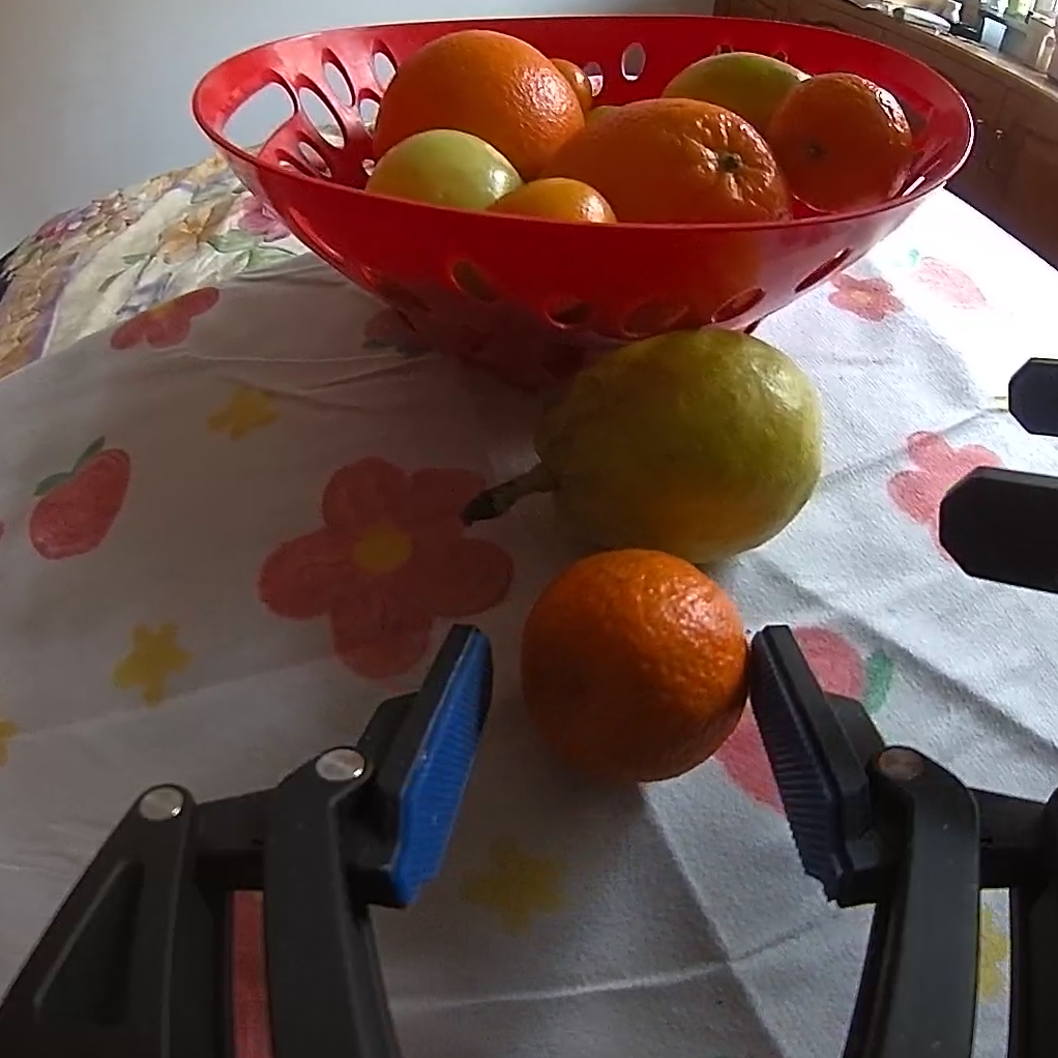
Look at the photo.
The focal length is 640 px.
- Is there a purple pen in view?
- No
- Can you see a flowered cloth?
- Yes
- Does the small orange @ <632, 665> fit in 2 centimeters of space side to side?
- No
